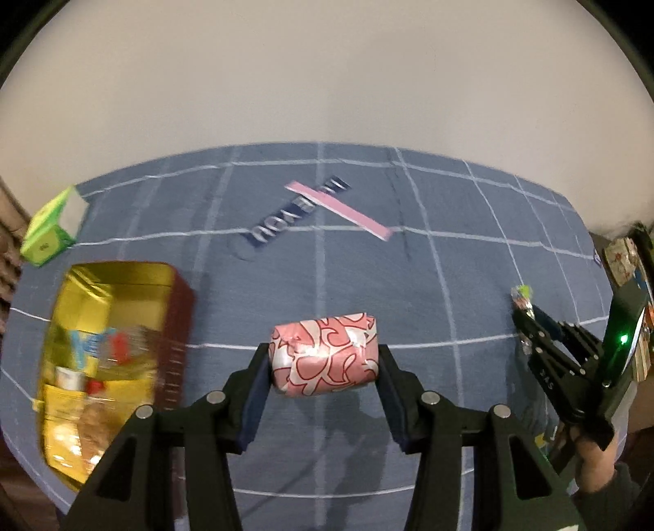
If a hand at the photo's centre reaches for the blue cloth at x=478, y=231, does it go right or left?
right

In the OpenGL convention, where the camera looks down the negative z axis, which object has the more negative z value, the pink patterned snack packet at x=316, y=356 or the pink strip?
the pink strip

